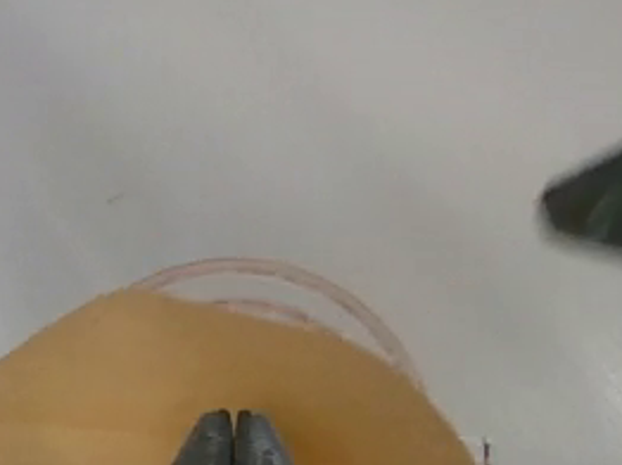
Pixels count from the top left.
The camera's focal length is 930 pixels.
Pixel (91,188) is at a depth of 476 millimetres.
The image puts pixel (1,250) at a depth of 465 millimetres.
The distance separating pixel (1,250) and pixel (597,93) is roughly 316 millimetres.
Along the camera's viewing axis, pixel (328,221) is 472 millimetres out.
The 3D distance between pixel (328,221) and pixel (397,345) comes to 71 millimetres.
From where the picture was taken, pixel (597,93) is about 496 millimetres away.
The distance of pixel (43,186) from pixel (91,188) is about 25 millimetres.
